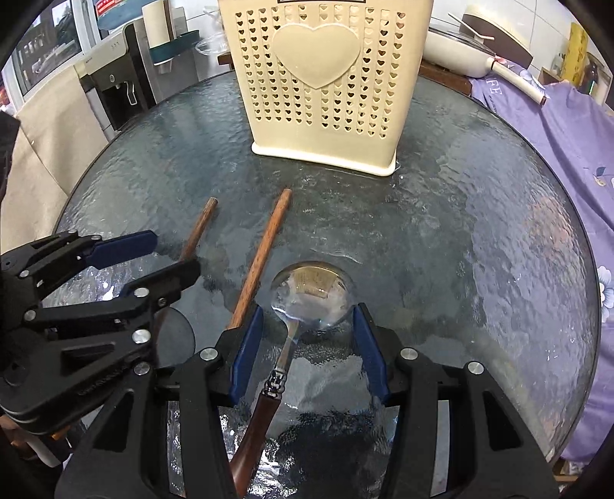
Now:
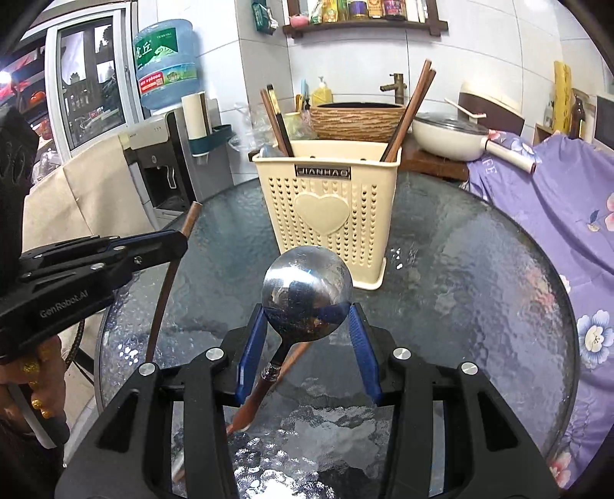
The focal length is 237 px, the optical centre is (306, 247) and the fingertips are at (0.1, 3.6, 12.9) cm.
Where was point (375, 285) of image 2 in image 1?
[387, 171]
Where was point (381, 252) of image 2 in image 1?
[401, 120]
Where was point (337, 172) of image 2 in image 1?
out of view
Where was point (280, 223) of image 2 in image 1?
[250, 79]
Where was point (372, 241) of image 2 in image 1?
[391, 98]
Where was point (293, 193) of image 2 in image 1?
[271, 28]
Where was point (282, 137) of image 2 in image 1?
out of view
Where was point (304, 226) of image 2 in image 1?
[287, 77]
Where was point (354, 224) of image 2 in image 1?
[366, 70]
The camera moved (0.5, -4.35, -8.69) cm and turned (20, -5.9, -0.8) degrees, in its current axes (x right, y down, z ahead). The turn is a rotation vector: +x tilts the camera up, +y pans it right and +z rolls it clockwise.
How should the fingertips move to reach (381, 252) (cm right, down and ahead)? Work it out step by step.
Match in image 1: (401, 120)
Lens distortion: too large to triangulate
Depth by eye: about 24.4 cm
Right of the camera: about 8.0 cm
Down from the camera: about 0.5 cm
Offset = (right, down, depth) - fingertips = (8.0, 0.5, 24.4) - (0.1, 3.6, 12.9) = (7.9, -3.1, 11.5) cm
Is that point where the fingertips would close? no
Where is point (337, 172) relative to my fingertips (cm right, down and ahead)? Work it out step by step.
Match in image 1: out of view, so can't triangulate
Depth by eye: about 19.8 cm
Right of the camera: about 2.7 cm
Down from the camera: about -6.6 cm
Offset = (right, down, depth) - fingertips = (2.7, -6.6, 19.8) - (0.1, 3.6, 12.9) = (2.6, -10.2, 6.9) cm
Is that point where the fingertips would close? no
